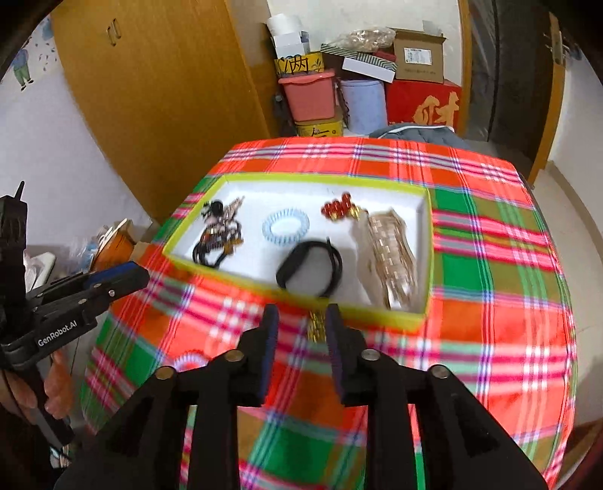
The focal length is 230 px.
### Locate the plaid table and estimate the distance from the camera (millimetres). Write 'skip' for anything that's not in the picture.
column 490, row 301, 161 mm

